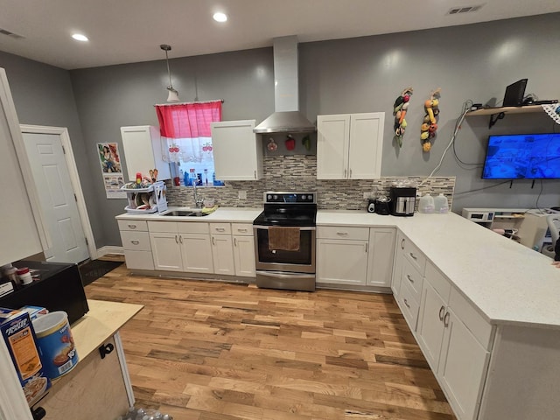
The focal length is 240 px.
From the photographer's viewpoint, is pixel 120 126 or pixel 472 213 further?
pixel 120 126

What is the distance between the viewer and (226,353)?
1.97 meters

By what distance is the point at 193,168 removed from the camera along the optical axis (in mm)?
3438

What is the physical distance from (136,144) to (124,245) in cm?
135

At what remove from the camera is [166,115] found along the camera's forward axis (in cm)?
325

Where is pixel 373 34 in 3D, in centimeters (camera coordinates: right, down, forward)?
(104, -196, 264)

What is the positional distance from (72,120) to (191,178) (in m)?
1.97

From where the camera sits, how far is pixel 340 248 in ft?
8.61

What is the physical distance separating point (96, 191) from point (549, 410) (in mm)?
5159

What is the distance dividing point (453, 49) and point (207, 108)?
2916mm

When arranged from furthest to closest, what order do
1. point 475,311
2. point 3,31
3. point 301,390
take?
point 3,31
point 301,390
point 475,311

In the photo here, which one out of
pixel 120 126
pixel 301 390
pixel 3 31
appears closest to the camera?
pixel 301 390

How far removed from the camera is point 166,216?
121 inches

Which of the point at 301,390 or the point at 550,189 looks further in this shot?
the point at 550,189

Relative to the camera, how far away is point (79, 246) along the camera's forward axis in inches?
144

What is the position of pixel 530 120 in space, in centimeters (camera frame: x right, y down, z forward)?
(268, -96, 253)

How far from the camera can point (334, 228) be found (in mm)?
2588

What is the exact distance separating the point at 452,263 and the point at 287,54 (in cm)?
258

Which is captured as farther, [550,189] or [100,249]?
[100,249]

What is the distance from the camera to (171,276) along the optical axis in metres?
3.20

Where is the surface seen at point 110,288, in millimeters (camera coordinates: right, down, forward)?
(-2147, 993, 2994)

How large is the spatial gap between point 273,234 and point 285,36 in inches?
86.3

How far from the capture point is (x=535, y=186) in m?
2.65
